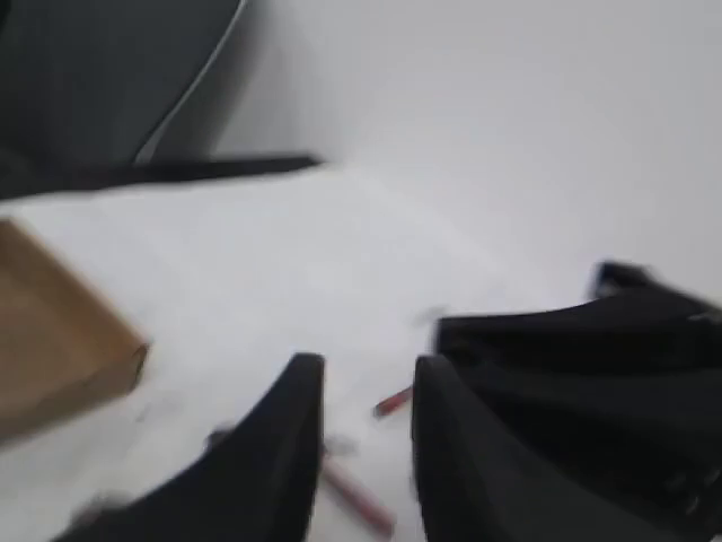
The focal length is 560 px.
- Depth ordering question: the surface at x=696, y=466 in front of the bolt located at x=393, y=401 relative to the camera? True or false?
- True.
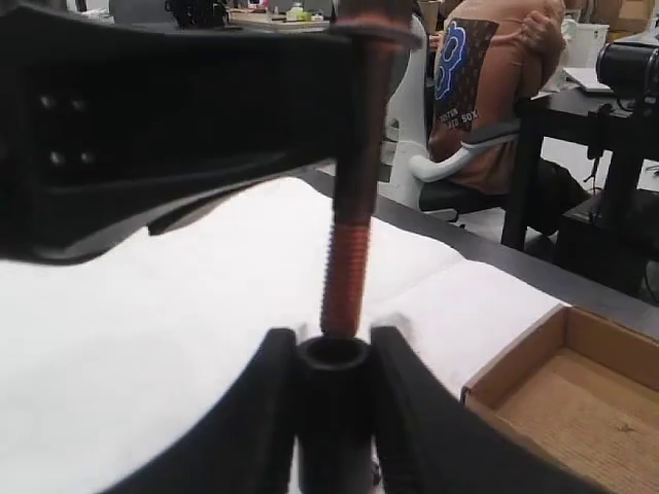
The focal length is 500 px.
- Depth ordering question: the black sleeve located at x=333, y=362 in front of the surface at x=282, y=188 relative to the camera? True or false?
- True.
